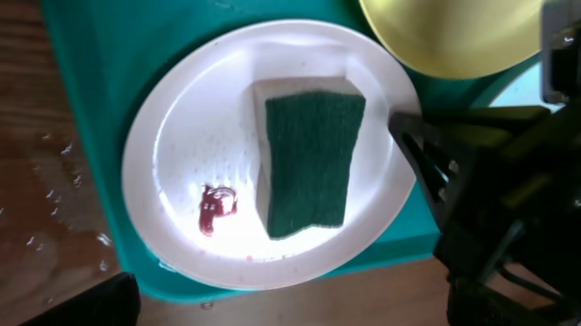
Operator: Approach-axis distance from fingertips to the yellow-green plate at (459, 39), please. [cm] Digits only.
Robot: 14.8
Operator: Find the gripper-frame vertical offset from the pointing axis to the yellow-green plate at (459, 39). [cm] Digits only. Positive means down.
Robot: -6.2
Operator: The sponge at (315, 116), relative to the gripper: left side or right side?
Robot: right
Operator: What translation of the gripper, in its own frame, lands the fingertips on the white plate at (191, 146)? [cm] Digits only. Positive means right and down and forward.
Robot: -6.0, -0.6, 10.6
